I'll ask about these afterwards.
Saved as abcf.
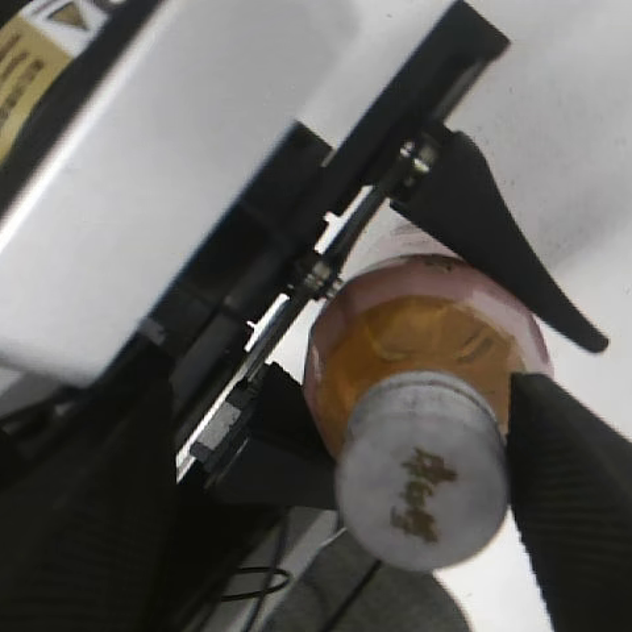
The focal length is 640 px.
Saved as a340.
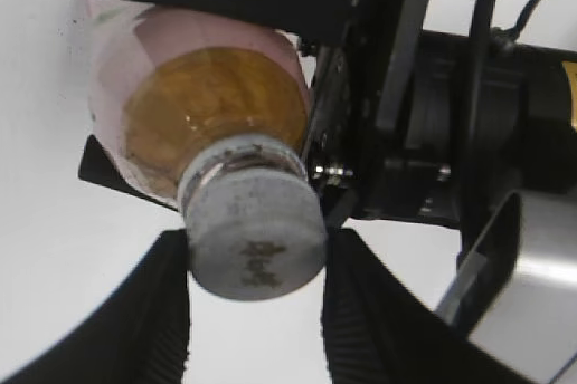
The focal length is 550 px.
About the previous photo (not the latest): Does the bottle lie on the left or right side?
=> right
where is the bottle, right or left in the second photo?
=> left
